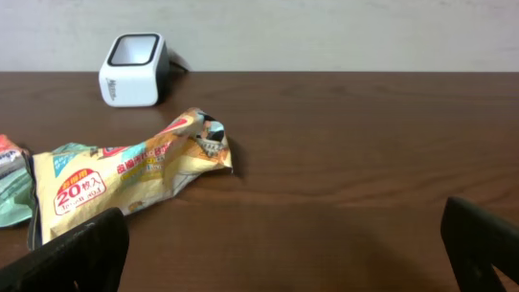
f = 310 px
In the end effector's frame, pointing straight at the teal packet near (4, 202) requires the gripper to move down.
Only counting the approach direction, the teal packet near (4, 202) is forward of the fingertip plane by 15.2 cm.
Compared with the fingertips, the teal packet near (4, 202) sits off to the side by 25.2 cm left.
